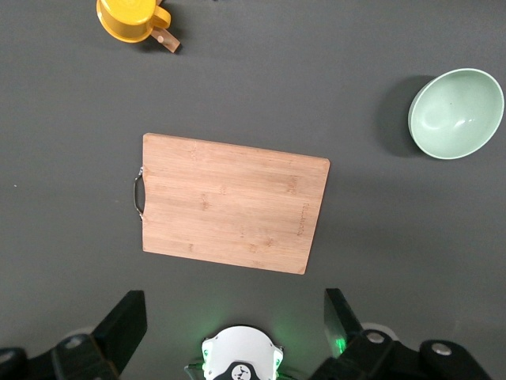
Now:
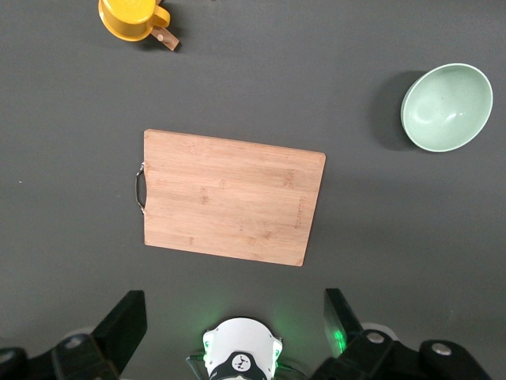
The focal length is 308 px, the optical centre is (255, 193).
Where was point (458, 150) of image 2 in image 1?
[467, 157]
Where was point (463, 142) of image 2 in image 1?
[472, 150]
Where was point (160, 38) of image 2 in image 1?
[160, 39]
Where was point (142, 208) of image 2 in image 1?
[141, 214]
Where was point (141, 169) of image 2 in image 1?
[139, 174]
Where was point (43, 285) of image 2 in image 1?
[39, 291]
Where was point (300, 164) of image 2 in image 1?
[303, 170]
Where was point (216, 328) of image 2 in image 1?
[215, 337]
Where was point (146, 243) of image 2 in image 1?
[144, 249]
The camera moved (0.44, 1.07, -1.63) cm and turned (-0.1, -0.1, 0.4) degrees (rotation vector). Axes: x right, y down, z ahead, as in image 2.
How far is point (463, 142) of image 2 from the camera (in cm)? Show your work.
Same point in image 1: (472, 150)
Lens distortion: small
Without the rotation = (472, 150) rotated by (0.1, 0.1, -0.4) degrees = (473, 148)
Shift in x = 473 − 463 = 10 px
Pixels from centre = 473 − 255 = 218 px
Depth = (focal length × move right − pixels from centre × move ahead) / shift = (308 × 0.44 − 218 × (-1.63)) / 10 = (135.52 − (-355.34)) / 10 = 490.86 / 10 = 49.1 cm
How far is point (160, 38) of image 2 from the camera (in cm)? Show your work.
Same point in image 1: (160, 39)
Lens distortion: small
Without the rotation = (160, 39) rotated by (0.1, 0.1, -0.4) degrees = (159, 39)
Shift in x = 159 − 160 = -1 px, too small to triangulate
Estimated depth ≈ 46.3 cm
